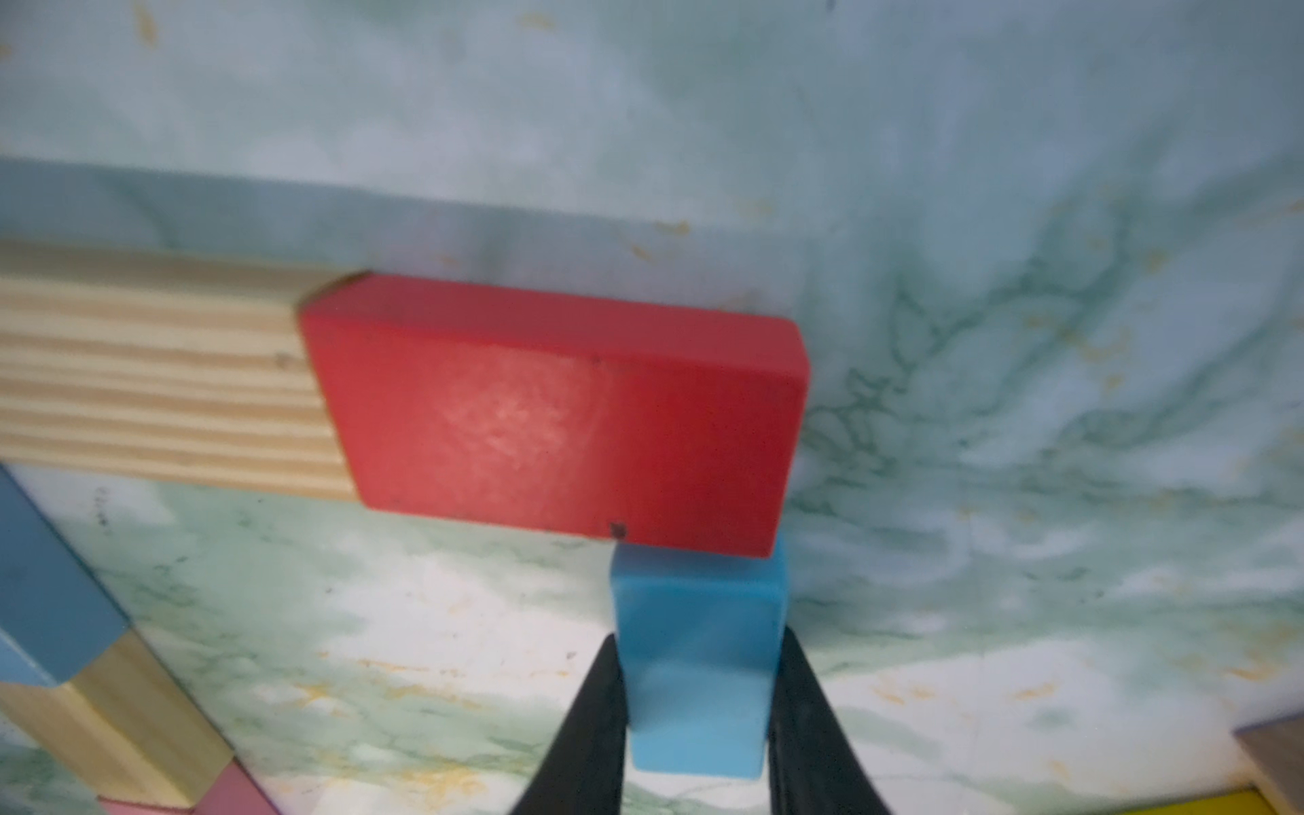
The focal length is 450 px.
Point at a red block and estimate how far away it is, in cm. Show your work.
Position in the image: (568, 414)
Endpoints: (322, 388), (796, 441)
Span in pixels = √((796 − 322)² + (441 − 388)²) = 477 px
Real span ≈ 6.1 cm
Depth = focal length × real span ÷ span in pixels = 450 × 6.1 ÷ 477 = 5.8 cm
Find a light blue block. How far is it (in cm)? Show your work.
Position in the image: (699, 606)
Endpoints: (620, 661), (777, 658)
Span in pixels = √((777 − 620)² + (661 − 658)²) = 157 px
Real span ≈ 2.8 cm
Depth = focal length × real span ÷ span in pixels = 450 × 2.8 ÷ 157 = 8.0 cm
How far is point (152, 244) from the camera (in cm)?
6.7
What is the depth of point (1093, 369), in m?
0.07
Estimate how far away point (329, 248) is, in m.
0.07
